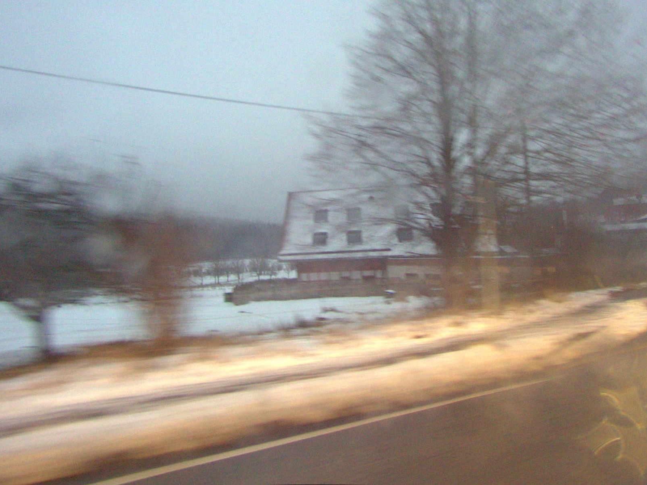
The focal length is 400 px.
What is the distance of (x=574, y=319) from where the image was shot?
30.6 ft

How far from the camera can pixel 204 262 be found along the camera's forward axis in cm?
661

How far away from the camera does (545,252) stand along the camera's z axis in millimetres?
17141

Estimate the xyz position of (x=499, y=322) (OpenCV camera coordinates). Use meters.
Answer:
(3.89, 1.70, 8.86)

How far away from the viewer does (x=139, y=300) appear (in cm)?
646

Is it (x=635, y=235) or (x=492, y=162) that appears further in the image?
(x=635, y=235)

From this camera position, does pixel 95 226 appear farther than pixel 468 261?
Yes

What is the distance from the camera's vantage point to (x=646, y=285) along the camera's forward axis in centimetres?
1860

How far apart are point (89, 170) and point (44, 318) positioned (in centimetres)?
433

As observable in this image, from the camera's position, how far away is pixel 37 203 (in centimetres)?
1194

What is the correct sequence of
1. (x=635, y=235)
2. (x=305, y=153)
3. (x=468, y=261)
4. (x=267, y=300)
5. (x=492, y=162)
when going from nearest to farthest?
(x=468, y=261) < (x=305, y=153) < (x=492, y=162) < (x=635, y=235) < (x=267, y=300)

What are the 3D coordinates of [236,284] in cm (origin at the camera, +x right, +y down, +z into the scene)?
(-1010, 467, 4570)

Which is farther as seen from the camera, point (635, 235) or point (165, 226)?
point (635, 235)

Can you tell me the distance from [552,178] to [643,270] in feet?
51.9

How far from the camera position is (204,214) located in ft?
23.3

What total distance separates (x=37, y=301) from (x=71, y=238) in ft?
6.58

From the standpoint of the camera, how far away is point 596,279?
64.4ft

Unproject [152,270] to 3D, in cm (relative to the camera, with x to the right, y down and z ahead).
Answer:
(-283, 45, 653)

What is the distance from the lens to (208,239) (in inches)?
269

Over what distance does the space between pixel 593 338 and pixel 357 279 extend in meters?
25.3

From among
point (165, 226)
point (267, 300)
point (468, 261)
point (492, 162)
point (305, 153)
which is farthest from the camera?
point (267, 300)

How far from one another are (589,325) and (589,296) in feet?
19.5

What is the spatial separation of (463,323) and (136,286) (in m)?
6.50
